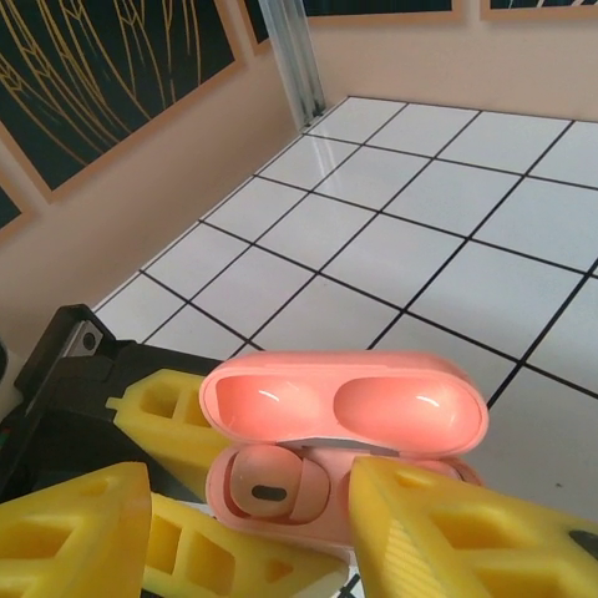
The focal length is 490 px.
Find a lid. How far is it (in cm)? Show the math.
Location: (401, 404)
Edges: (200, 399), (486, 407)
Span in the image = sqrt((486 - 200)**2 + (407 - 399)**2) = 286 px
True span ~ 5.8 cm
Distance = focal length * true span / span in the image = 490 * 5.8 / 286 = 9.9 cm
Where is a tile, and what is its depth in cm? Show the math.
Location: (495, 295)
Edges: (443, 270), (550, 317)
Span in the image = sqrt((550 - 443)**2 + (317 - 270)**2) = 117 px
True span ~ 9.3 cm
Distance = focal length * true span / span in the image = 490 * 9.3 / 117 = 38.9 cm
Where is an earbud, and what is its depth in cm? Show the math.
Location: (273, 485)
Edges: (231, 477), (328, 490)
Span in the image = sqrt((328 - 231)**2 + (490 - 477)**2) = 98 px
True span ~ 2.1 cm
Distance = focal length * true span / span in the image = 490 * 2.1 / 98 = 10.5 cm
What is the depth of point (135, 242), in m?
0.665
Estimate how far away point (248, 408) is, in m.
0.113
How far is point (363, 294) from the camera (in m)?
0.450
